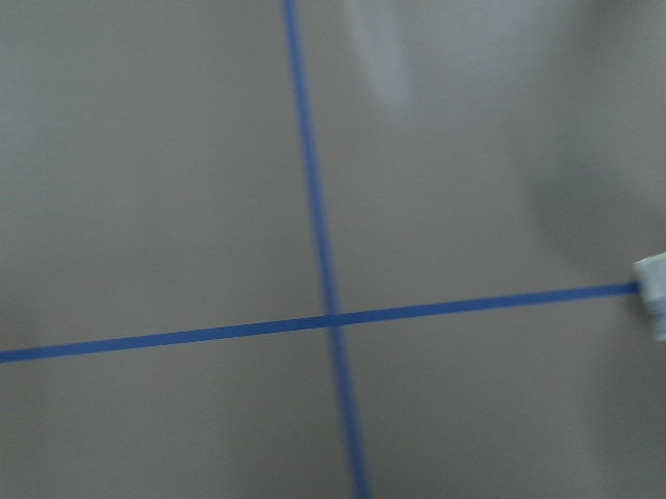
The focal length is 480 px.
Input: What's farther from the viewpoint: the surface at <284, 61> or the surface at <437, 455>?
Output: The surface at <284, 61>.
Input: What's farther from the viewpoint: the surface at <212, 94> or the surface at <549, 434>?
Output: The surface at <212, 94>.
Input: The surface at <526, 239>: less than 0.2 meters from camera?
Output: No.
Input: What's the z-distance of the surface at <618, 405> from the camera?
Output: 0.410 meters.
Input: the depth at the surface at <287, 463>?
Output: 0.406 meters.
